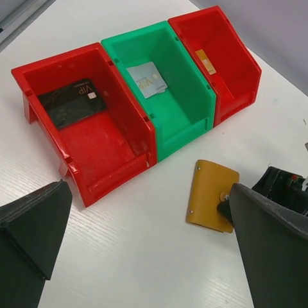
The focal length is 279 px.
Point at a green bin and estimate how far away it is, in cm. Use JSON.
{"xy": [183, 110], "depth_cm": 47.9}
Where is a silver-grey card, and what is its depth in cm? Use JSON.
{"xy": [148, 78], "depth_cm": 46.9}
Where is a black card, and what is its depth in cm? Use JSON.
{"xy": [73, 102], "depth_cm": 40.2}
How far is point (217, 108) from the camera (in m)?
0.44
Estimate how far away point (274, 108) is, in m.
0.58
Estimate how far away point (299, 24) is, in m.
0.56
